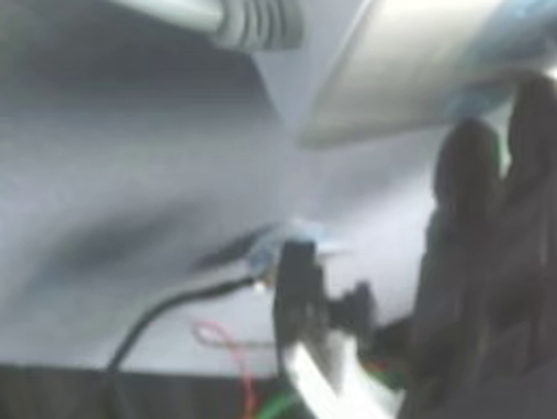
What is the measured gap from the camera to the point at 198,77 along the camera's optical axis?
0.190m

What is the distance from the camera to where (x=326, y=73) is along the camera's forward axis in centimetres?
14.3

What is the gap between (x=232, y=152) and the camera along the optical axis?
23.7cm

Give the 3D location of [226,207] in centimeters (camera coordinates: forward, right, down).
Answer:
(28.2, -1.9, -0.1)

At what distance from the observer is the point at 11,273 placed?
26.5 cm

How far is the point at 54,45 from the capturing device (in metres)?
0.161

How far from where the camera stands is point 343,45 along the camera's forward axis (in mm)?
136

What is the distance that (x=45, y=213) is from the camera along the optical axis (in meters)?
0.233

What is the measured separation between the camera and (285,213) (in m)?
0.313

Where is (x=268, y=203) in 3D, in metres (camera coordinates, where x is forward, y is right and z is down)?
(0.293, -0.003, -0.002)

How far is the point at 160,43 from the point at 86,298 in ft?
0.571

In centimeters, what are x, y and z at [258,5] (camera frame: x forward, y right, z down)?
(14.5, -0.3, -4.0)

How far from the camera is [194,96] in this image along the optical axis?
19.7cm
